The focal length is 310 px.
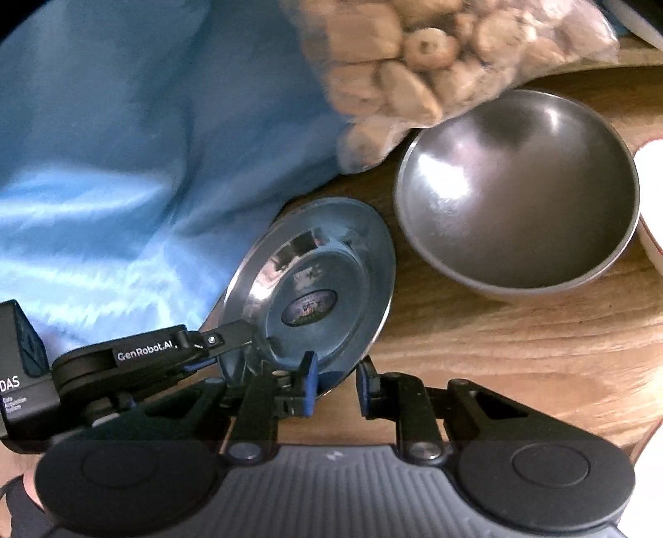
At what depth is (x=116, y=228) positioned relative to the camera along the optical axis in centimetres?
23.3

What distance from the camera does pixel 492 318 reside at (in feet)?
0.489

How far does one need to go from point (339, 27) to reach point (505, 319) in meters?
0.161

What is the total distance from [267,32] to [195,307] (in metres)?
0.266

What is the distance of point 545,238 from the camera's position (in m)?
0.126

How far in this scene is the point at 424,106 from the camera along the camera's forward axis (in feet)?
0.343

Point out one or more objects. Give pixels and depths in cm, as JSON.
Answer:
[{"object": "wooden tabletop", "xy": [518, 352], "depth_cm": 13.5}, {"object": "crumpled blue cloth", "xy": [124, 166], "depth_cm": 21.0}]

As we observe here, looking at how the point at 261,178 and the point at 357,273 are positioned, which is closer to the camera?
the point at 357,273

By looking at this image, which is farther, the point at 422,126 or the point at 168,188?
the point at 168,188

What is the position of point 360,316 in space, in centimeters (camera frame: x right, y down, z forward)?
(1.5, 1.7, 17.3)

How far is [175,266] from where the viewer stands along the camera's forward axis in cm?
29.1

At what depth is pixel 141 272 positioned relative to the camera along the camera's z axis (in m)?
0.274

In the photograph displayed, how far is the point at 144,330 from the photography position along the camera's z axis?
26.7 centimetres

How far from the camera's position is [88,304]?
0.221 meters

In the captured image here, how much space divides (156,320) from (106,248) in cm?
9.2

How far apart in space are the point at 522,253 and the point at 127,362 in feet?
0.664

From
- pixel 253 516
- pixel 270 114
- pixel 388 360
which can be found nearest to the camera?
pixel 253 516

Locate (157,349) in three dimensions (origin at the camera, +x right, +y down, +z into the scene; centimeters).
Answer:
(-9.3, 3.3, 14.0)
